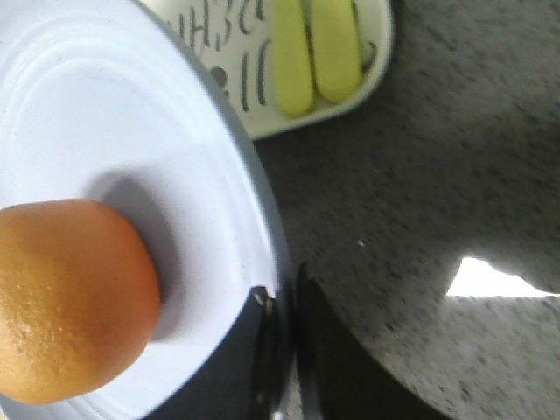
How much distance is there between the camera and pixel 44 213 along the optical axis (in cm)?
15.6

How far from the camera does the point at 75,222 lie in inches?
6.21

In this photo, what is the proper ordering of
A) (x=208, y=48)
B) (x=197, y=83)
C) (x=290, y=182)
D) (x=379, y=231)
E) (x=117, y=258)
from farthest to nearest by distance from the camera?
(x=208, y=48) → (x=290, y=182) → (x=379, y=231) → (x=117, y=258) → (x=197, y=83)

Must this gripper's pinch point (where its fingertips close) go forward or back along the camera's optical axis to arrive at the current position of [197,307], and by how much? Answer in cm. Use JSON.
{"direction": "forward", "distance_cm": 5.5}

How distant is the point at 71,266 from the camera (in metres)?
0.147

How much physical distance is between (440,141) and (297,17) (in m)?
0.089

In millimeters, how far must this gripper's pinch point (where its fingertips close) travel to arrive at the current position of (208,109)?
66

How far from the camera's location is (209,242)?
16.1cm

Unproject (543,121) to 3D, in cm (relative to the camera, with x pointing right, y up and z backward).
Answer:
(9.6, 2.8, -15.6)

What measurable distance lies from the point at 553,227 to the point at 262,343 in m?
0.128

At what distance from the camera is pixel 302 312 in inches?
3.82

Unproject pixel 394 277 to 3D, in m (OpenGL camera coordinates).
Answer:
(0.053, -0.035, -0.194)

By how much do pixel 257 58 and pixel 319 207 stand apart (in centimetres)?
8.4

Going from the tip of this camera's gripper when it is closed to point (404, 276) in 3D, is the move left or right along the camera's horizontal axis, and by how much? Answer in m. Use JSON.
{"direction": "right", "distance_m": 0.053}

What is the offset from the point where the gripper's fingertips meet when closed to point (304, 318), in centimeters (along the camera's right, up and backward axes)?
(0.3, 0.6, 2.3)

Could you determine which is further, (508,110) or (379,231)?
(379,231)

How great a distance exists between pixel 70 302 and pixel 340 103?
13.3 cm

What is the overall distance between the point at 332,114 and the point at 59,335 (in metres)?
0.137

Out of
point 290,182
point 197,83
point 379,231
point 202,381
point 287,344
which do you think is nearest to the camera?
point 202,381

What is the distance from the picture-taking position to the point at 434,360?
18.7 centimetres

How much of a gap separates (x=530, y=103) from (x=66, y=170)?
19.6cm

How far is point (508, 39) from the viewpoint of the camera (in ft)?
0.527

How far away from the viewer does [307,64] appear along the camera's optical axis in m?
0.203

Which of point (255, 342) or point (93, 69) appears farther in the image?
point (93, 69)

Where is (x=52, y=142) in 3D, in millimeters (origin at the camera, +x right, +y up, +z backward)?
(-105, 27, -202)

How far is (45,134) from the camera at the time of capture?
0.666 feet

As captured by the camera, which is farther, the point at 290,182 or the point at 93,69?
the point at 290,182
